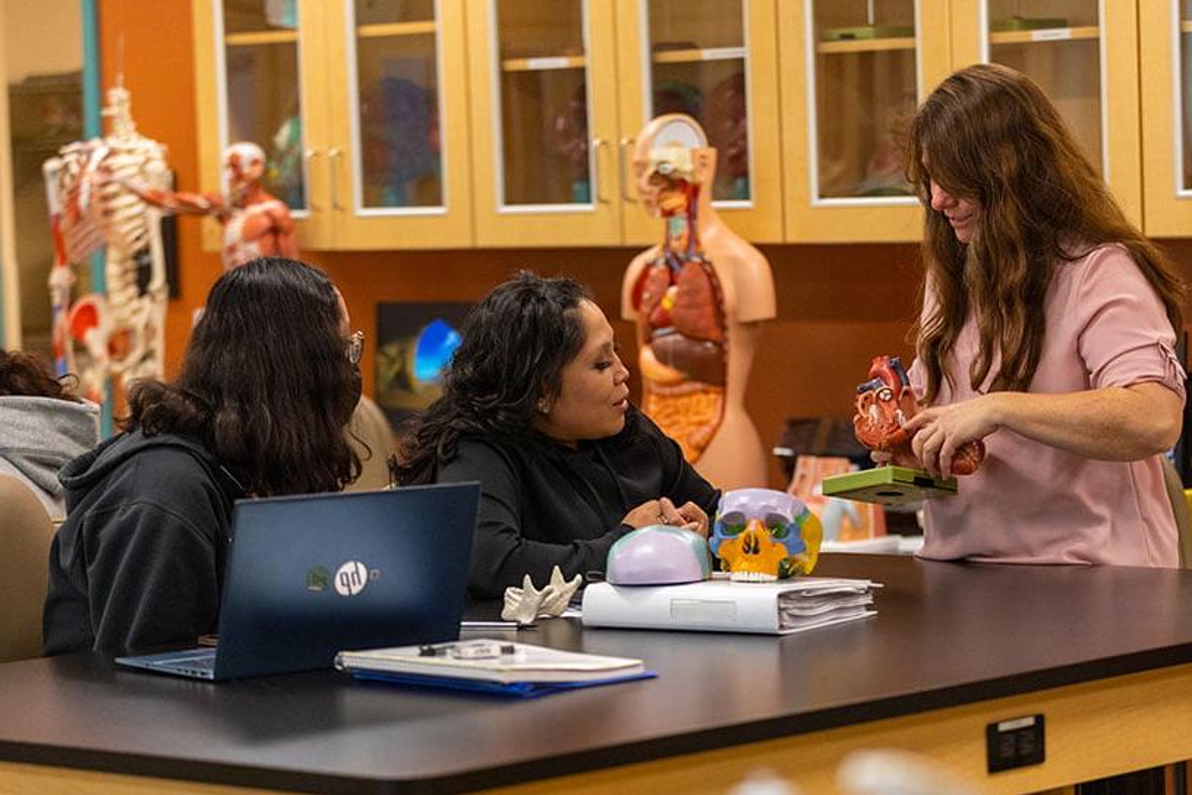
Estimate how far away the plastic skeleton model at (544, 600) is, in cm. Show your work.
Endpoints: (502, 606), (582, 584)
Real span ~ 9.9 cm
Apparent span = sqrt((582 - 502)**2 + (606 - 584)**2) = 83 px
Focal length ~ 3290 px
Distance from the camera = focal length * real span / apparent span = 3290 * 9.9 / 83 = 392.4 cm
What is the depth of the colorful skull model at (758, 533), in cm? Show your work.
Endpoints: (710, 537), (822, 536)
Real span ~ 13.3 cm
Apparent span = sqrt((822 - 710)**2 + (537 - 536)**2) = 112 px
Distance from the camera = focal length * real span / apparent span = 3290 * 13.3 / 112 = 390.7 cm
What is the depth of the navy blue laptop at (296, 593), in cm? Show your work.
Endpoints: (115, 660), (459, 630)
Real span ~ 35.6 cm
Apparent span = sqrt((459 - 115)**2 + (660 - 630)**2) = 345 px
Distance from the camera = focal length * real span / apparent span = 3290 * 35.6 / 345 = 339.5 cm
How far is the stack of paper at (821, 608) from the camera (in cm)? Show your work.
Endpoints: (777, 608), (874, 598)
Real span ~ 11.1 cm
Apparent span = sqrt((874 - 777)**2 + (608 - 598)**2) = 98 px
Distance from the camera = focal length * real span / apparent span = 3290 * 11.1 / 98 = 372.6 cm
